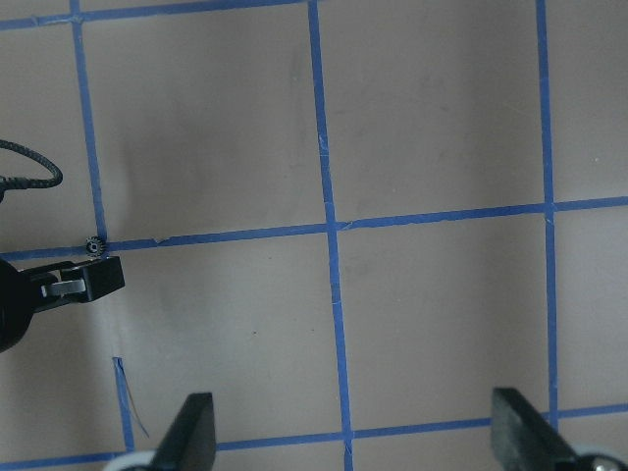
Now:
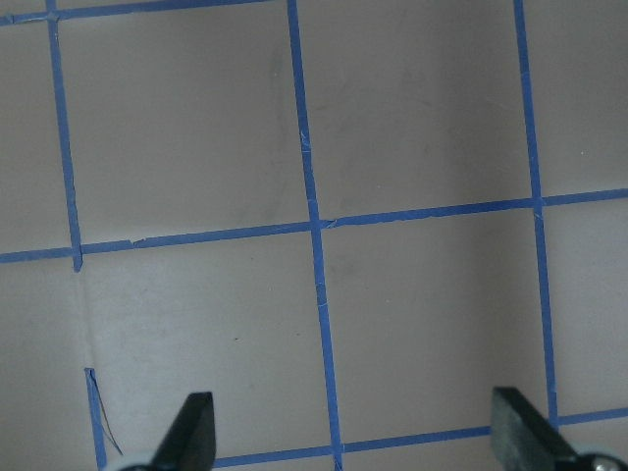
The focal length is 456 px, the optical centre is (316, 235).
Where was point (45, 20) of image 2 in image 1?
[69, 22]
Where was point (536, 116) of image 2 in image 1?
[552, 122]
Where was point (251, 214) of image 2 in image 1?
[270, 215]
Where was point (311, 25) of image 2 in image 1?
[331, 28]
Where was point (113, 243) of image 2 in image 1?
[138, 241]
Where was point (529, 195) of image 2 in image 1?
[542, 200]
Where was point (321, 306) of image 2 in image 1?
[335, 304]
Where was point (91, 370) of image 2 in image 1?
[119, 359]
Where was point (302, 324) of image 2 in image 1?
[317, 320]
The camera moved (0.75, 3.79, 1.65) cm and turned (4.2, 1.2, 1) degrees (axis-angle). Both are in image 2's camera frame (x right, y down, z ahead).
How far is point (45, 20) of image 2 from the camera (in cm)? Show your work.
Match in image 1: (69, 22)
Lens distortion: small
Without the rotation = (69, 22) rotated by (-4.2, -1.2, -1) degrees = (61, 64)
Shift in y = 64 - 20 = 44 px
Pixels from centre = 64 - 235 = -171 px
Depth = (focal length * move down - pixels from centre * move ahead) / shift = (456 * 3.79 - (-171) * 1.65) / 44 = (1728.24 - (-282.15)) / 44 = 2010.39 / 44 = 45.7 cm
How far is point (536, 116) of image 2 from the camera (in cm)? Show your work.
Match in image 1: (552, 122)
Lens distortion: small
Without the rotation = (552, 122) rotated by (-4.2, -1.2, -1) degrees = (535, 154)
Shift in y = 154 - 116 = 38 px
Pixels from centre = 154 - 235 = -81 px
Depth = (focal length * move down - pixels from centre * move ahead) / shift = (456 * 3.79 - (-81) * 1.65) / 38 = (1728.24 - (-133.65)) / 38 = 1861.89 / 38 = 49.0 cm
